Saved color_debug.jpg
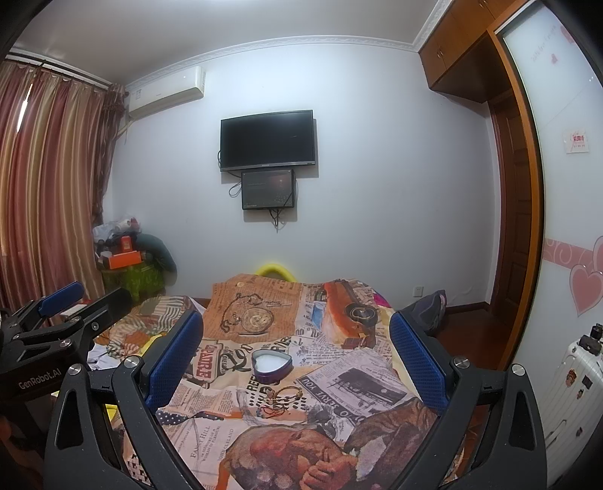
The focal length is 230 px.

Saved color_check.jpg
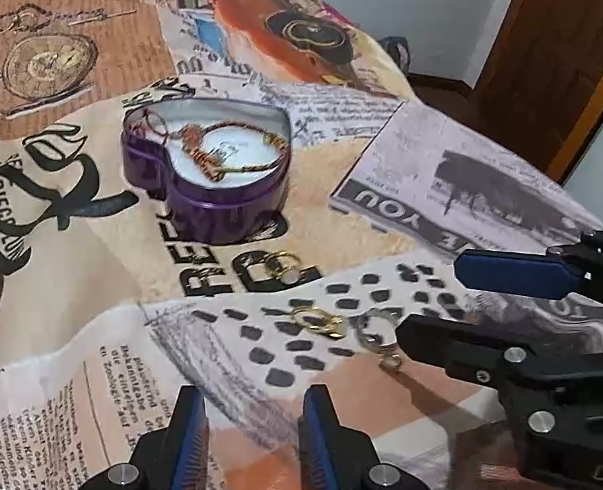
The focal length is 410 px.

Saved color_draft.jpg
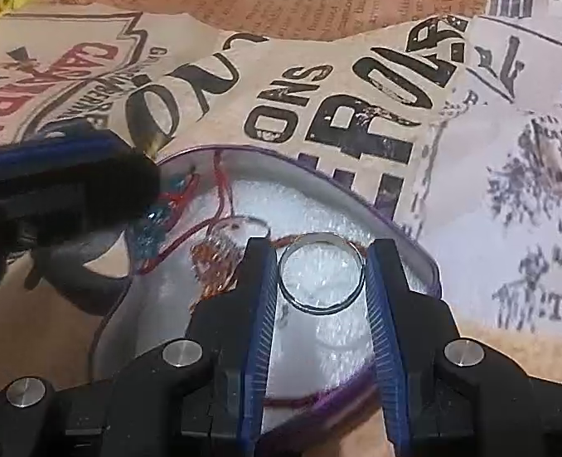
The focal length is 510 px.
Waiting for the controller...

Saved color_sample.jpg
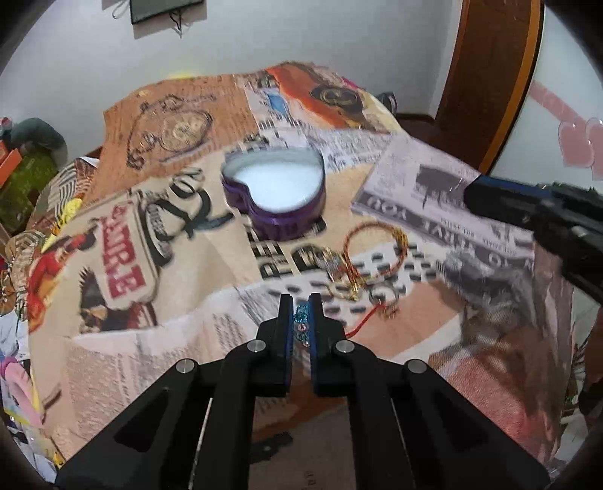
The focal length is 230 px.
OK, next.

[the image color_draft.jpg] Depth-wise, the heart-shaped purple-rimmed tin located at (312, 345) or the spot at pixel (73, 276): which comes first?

The heart-shaped purple-rimmed tin located at (312, 345) is the nearer one.

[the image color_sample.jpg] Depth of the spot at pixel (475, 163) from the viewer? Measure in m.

Around 1.40 m.

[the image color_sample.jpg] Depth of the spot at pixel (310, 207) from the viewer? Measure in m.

Its depth is about 0.18 m.

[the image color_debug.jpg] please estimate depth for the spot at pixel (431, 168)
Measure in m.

Around 1.55 m.

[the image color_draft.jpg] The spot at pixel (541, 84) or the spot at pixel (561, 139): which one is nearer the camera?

Closer: the spot at pixel (561, 139)

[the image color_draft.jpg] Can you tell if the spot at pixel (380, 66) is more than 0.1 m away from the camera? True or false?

True

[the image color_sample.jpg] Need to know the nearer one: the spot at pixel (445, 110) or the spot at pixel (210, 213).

The nearer one is the spot at pixel (210, 213).

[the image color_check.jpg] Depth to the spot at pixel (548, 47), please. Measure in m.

Maybe 1.48 m.

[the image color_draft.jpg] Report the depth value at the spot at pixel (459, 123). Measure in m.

Somewhere near 0.19 m.

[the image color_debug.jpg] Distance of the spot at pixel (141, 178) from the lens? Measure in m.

I'd estimate 1.79 m.

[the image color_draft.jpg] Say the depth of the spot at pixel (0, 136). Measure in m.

Maybe 0.23 m.

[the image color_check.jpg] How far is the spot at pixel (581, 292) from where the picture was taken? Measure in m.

I'd say 0.14 m.

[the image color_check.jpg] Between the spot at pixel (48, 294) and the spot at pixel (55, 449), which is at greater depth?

The spot at pixel (48, 294) lies farther out.

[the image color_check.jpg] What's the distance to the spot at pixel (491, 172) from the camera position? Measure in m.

It's roughly 0.31 m from the lens.

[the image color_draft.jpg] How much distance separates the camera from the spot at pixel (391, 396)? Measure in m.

0.08 m, roughly.

